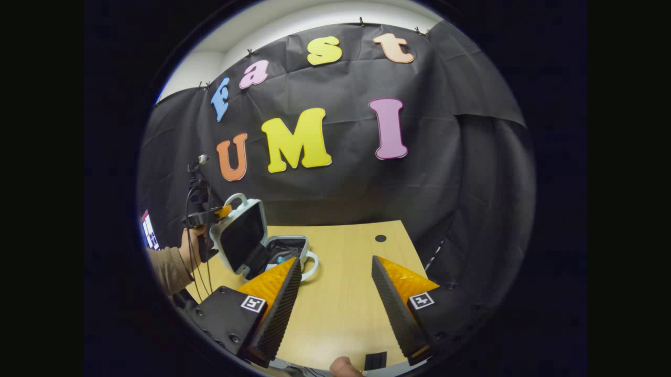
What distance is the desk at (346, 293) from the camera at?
52.8 centimetres
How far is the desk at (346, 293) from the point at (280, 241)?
43.2 centimetres
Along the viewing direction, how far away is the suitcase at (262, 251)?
67.5 centimetres
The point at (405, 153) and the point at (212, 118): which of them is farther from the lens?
the point at (212, 118)
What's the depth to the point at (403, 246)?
72.3 centimetres
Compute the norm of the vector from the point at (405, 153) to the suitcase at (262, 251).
85.3 centimetres
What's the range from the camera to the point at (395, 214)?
92.2 centimetres
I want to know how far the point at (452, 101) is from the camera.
63.0 centimetres
